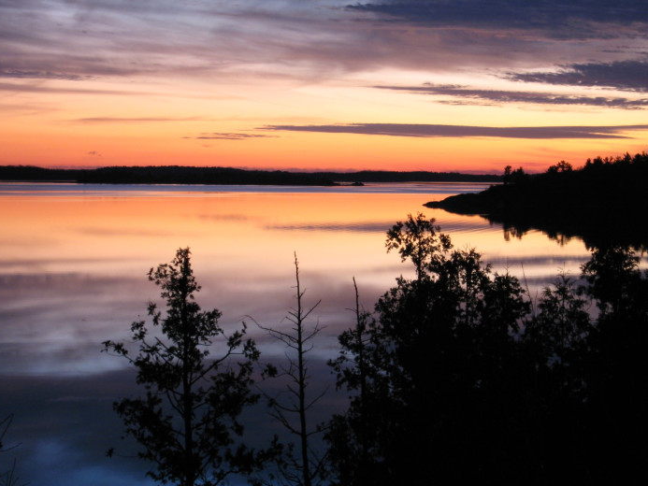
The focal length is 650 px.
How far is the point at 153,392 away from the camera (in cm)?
2335

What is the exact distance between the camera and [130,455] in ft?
62.6

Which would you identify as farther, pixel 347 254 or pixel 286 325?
pixel 347 254

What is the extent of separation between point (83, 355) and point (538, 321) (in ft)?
59.6

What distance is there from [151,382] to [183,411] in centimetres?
139

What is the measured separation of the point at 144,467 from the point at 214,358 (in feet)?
25.3

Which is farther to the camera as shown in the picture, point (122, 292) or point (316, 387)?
point (122, 292)

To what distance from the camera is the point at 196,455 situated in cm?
1602

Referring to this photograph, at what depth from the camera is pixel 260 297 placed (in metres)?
38.0

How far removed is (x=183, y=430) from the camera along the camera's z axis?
19719mm

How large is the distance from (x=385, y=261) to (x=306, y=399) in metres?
31.5

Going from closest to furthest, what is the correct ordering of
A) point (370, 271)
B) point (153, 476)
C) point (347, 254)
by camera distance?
1. point (153, 476)
2. point (370, 271)
3. point (347, 254)

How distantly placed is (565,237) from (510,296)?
201 ft

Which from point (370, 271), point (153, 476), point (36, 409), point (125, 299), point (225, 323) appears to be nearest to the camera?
point (153, 476)

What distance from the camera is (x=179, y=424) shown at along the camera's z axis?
20.0m

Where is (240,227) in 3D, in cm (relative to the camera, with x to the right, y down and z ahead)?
(-1015, -187, 7965)

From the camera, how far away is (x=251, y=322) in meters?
32.4

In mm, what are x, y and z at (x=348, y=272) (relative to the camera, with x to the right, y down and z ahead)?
(1779, 2160, 47850)

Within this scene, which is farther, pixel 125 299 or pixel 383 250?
pixel 383 250

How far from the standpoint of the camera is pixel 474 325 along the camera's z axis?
63.8 feet

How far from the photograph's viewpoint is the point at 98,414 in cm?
2088

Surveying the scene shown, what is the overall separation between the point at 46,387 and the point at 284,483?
33.7 ft

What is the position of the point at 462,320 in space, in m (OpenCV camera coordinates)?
(4.84, 2.70, 22.86)
